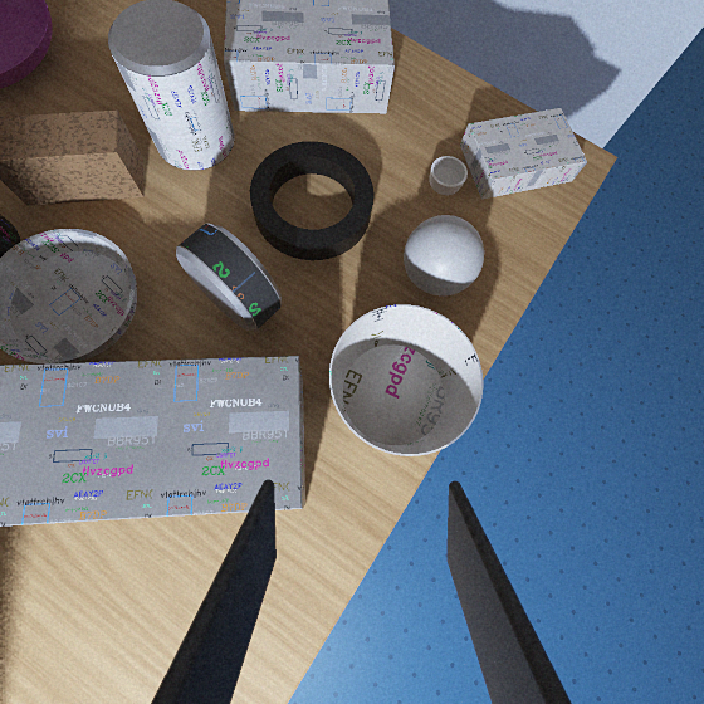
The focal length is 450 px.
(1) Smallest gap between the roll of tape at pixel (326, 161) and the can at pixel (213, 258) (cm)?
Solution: 4
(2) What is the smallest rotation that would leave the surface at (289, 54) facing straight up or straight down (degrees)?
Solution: 0
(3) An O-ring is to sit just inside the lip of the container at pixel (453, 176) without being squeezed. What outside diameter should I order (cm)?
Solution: 3
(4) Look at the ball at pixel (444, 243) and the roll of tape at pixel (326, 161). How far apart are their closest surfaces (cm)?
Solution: 4
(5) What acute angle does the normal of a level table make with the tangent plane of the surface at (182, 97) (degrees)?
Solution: 0
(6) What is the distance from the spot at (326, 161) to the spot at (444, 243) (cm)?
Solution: 15
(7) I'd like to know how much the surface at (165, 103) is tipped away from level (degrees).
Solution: 90
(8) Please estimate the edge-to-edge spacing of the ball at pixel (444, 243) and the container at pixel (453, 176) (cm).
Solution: 5
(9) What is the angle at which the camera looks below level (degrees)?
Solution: 73
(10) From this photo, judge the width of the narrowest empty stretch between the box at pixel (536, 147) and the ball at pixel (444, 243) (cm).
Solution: 6
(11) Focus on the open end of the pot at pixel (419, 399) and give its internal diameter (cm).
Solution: 11
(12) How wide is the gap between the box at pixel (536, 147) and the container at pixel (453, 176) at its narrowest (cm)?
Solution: 1
